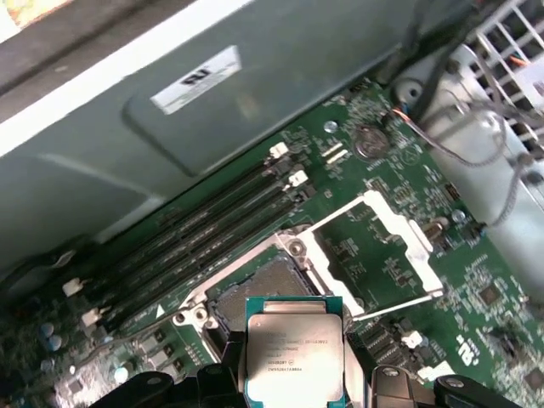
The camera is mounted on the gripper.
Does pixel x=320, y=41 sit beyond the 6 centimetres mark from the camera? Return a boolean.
true
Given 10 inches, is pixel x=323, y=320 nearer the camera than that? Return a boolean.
true
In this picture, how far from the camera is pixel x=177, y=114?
approx. 12.0 centimetres
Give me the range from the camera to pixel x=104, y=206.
approx. 16.4 centimetres
